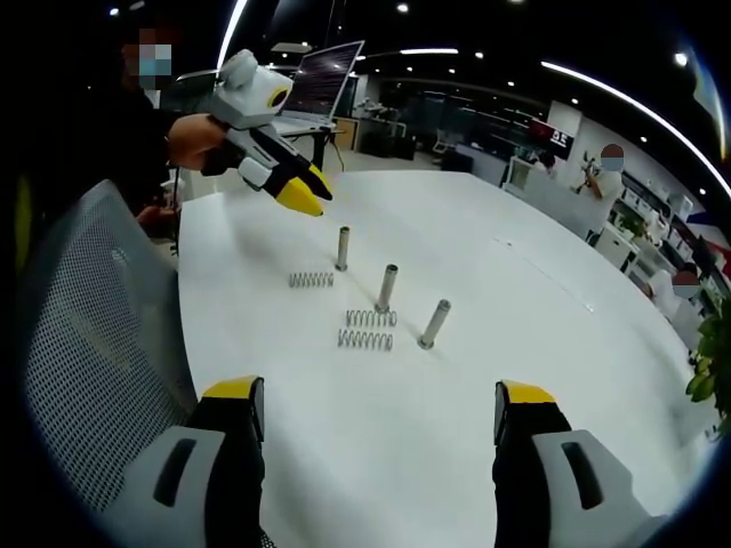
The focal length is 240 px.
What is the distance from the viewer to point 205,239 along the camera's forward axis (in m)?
0.321

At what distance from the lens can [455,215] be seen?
548mm

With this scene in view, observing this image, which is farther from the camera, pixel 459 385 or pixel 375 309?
pixel 375 309

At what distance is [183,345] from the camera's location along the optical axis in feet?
0.655

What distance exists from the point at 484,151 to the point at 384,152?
6.563ft

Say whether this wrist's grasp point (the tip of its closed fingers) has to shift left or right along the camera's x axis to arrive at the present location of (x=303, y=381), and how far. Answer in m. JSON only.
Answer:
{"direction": "left", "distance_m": 0.066}

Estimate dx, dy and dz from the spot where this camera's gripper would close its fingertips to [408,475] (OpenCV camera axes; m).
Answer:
(0.021, 0.086, 0.011)

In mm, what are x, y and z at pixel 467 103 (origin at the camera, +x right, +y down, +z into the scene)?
(1898, -3603, 3728)

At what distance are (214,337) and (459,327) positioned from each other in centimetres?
27.0

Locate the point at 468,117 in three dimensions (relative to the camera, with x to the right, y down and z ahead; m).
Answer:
(1.899, -3.283, 3.832)

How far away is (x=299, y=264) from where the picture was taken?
310 millimetres

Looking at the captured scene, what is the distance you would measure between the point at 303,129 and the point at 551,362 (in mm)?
633

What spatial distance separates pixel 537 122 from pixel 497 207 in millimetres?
3044

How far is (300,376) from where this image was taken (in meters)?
0.192

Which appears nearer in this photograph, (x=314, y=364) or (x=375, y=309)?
(x=314, y=364)

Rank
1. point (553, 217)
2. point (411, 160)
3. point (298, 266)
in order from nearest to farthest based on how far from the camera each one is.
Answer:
point (298, 266) < point (553, 217) < point (411, 160)

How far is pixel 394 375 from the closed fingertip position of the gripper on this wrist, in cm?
8.9

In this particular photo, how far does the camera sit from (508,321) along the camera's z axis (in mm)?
289

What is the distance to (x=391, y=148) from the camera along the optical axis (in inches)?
171.82

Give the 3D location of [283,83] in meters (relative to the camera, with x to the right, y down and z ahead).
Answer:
(-0.093, -0.199, 0.173)

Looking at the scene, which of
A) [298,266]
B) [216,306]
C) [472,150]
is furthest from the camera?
[472,150]

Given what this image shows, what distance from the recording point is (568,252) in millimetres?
560

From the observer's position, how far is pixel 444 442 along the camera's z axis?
161 millimetres

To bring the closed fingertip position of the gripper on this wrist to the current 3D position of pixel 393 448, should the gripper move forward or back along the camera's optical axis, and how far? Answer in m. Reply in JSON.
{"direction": "forward", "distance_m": 0.029}

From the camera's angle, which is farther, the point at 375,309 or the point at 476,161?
the point at 476,161

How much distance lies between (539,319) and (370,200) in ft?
1.372

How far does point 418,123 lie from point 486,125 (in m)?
1.454
